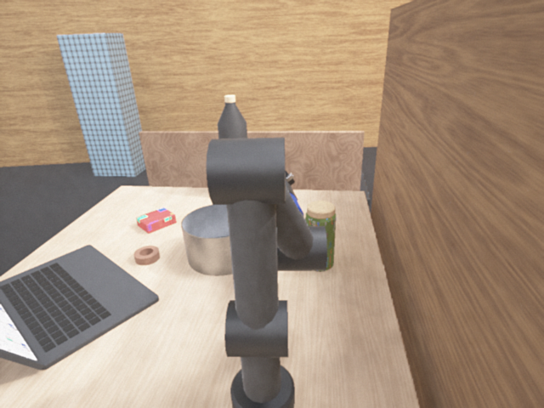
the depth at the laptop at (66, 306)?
Roughly 26.3 inches.
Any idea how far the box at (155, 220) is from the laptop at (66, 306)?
approx 12.7 inches
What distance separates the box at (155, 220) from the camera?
About 37.1 inches.
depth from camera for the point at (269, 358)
The depth is 16.8 inches.
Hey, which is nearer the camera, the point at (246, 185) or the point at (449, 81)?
Looks like the point at (246, 185).
